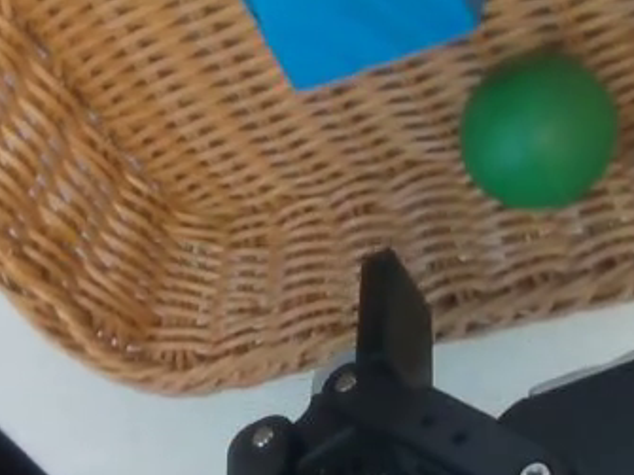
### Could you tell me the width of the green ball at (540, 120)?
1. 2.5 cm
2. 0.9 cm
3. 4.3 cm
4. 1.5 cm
3

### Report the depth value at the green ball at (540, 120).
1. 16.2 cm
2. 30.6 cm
2

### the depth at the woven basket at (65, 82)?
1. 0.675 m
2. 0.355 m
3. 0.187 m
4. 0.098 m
2

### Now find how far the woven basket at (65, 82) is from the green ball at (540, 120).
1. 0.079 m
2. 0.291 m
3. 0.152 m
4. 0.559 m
3

